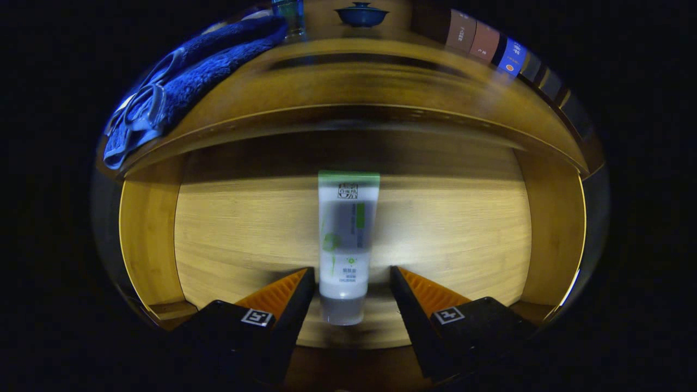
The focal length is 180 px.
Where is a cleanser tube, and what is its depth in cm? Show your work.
Pixel: (349, 188)
Edges: (319, 247), (370, 249)
Size in the image = √((370 − 319)² + (249 − 247)²) = 51 px
True size ≈ 3.8 cm
Distance from the camera = focal length × true size / size in the image = 180 × 3.8 / 51 = 13.4 cm
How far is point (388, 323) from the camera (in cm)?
13.8
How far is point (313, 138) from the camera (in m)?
0.162
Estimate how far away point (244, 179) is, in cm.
15.7
